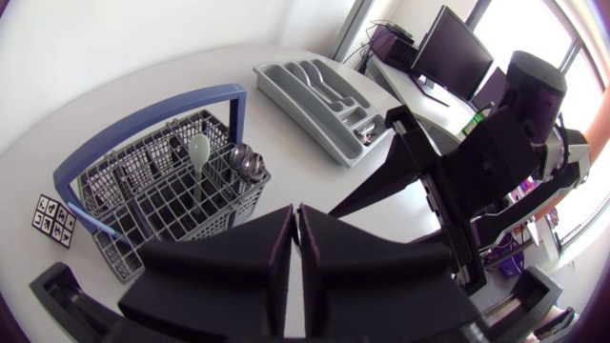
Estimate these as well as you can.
estimated depth of the spot at (355,15) (inches):
29.6
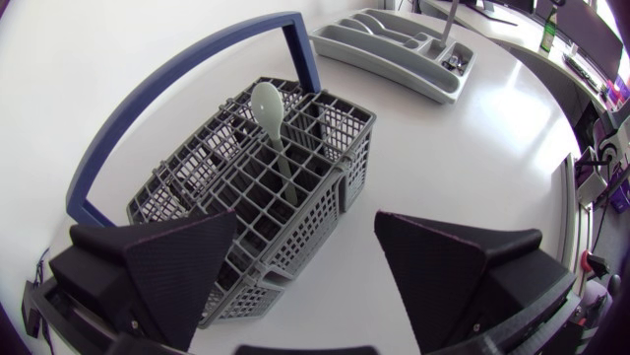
estimated depth of the spot at (339,264) (inches):
8.9
